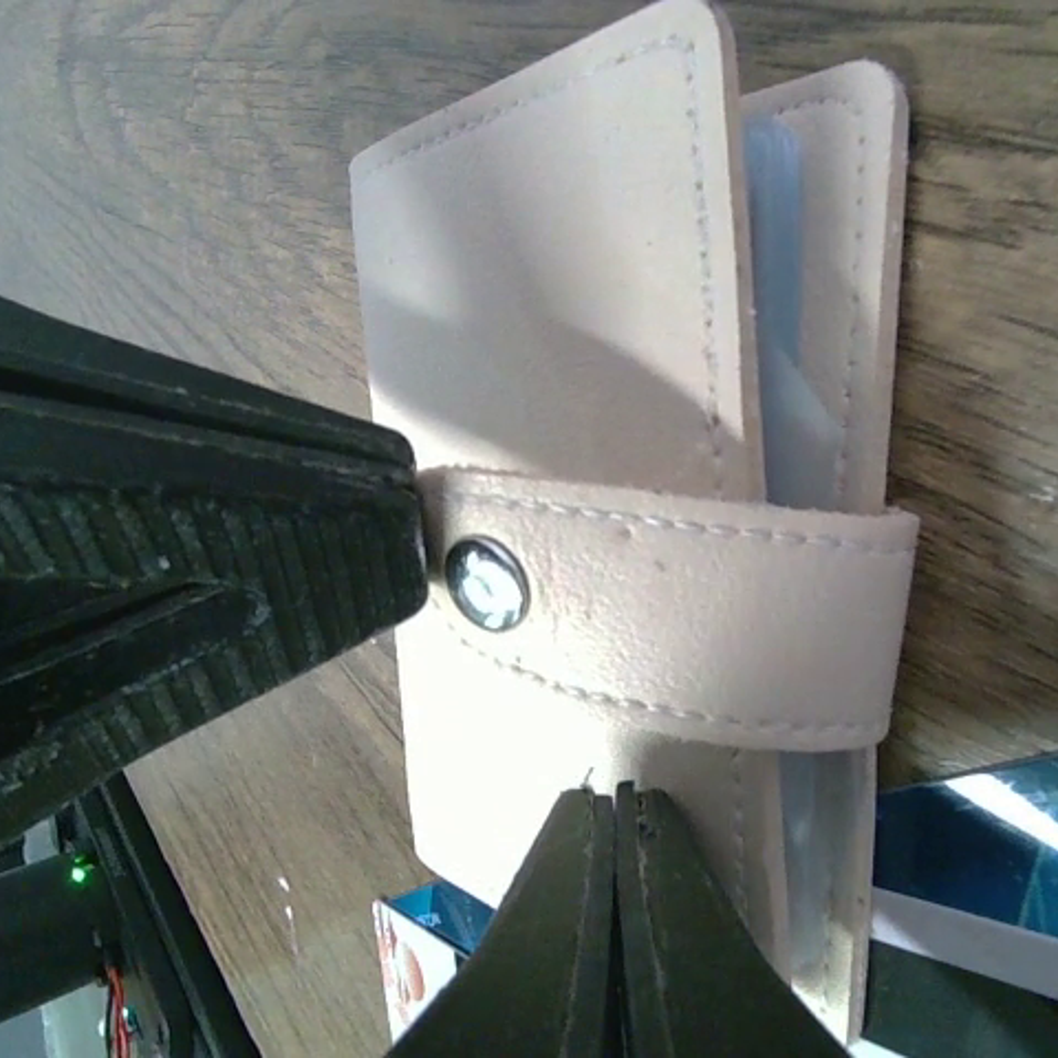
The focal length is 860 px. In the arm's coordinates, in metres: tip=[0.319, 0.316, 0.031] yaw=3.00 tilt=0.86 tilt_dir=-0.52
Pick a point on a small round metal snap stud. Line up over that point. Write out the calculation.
Small round metal snap stud: pixel (483, 571)
Spot straight below the gripper: (725, 787)
Offset right in the image: about -0.001 m
Offset up in the image: about 0.032 m
Image right, in the arm's axes = (cos(yaw), sin(yaw)) = (cos(3.00), sin(3.00)) = (-0.990, 0.141)
Image up, in the arm's axes = (-sin(yaw), cos(yaw)) = (-0.141, -0.990)
Move = offset right * image right + offset up * image up = -0.001 * (-0.990, 0.141) + 0.032 * (-0.141, -0.990) = (-0.004, -0.032) m
Target = tip + move = (0.319, 0.316) + (-0.004, -0.032) = (0.315, 0.284) m
Length of the move = sqrt((-0.004)^2 + (-0.032)^2) = 0.032 m
Lined up already (within 0.02 m)? 0.032 >= 0.02, so no
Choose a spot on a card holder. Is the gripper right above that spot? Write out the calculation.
Card holder: pixel (552, 230)
Spot straight below the gripper: (725, 787)
Offset right in the image: about -0.006 m
Offset up in the image: about 0.065 m
Image right, in the arm's axes = (cos(yaw), sin(yaw)) = (cos(3.00), sin(3.00)) = (-0.990, 0.141)
Image up, in the arm's axes = (-sin(yaw), cos(yaw)) = (-0.141, -0.990)
Move = offset right * image right + offset up * image up = -0.006 * (-0.990, 0.141) + 0.065 * (-0.141, -0.990) = (-0.003, -0.065) m
Target = tip + move = (0.319, 0.316) + (-0.003, -0.065) = (0.316, 0.251) m
Length of the move = sqrt((-0.003)^2 + (-0.065)^2) = 0.065 m
Lined up (within 0.02 m)? 0.065 >= 0.02, so no
